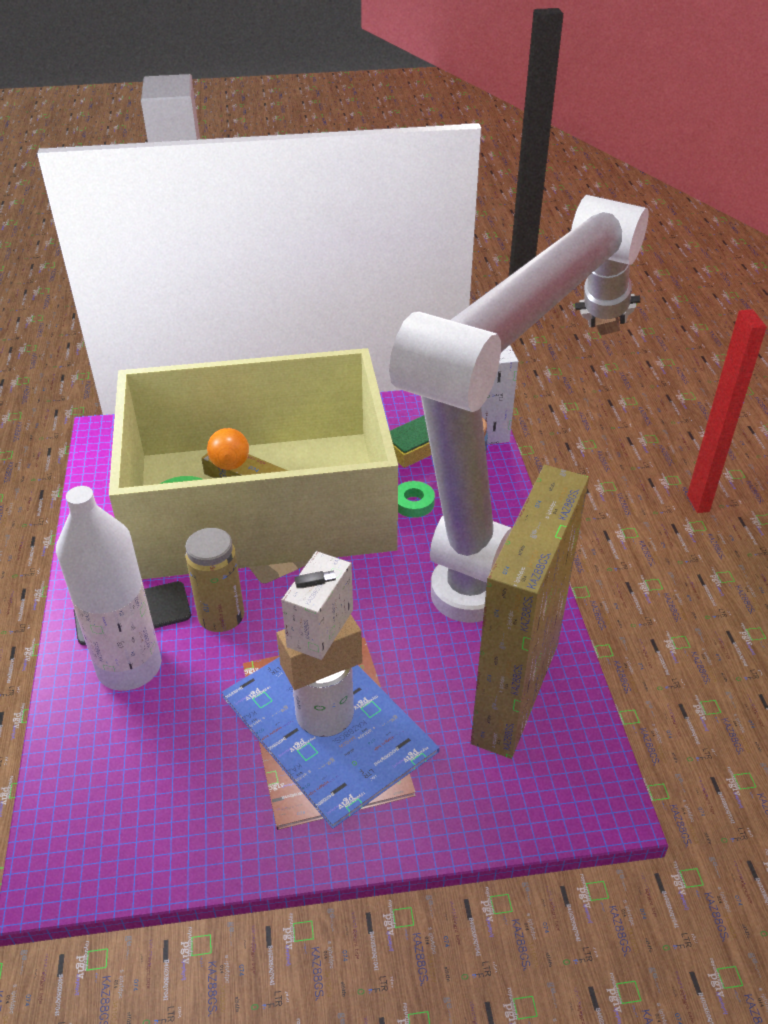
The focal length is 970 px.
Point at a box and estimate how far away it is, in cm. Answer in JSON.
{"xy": [318, 607], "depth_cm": 103.8}
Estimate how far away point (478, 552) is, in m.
1.300
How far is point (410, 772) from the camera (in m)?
1.189
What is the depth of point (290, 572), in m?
1.451
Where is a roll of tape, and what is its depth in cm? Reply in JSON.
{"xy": [415, 506], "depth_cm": 152.9}
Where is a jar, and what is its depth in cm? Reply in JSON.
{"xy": [214, 579], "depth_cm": 128.7}
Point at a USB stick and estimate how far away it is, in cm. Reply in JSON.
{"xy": [314, 579], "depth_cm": 105.6}
